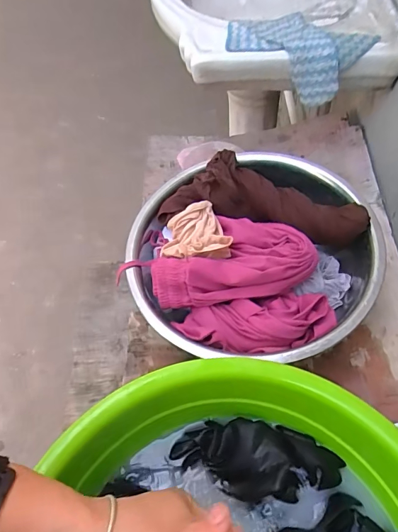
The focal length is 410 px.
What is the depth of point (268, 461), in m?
0.43
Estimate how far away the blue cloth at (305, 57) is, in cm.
63.6
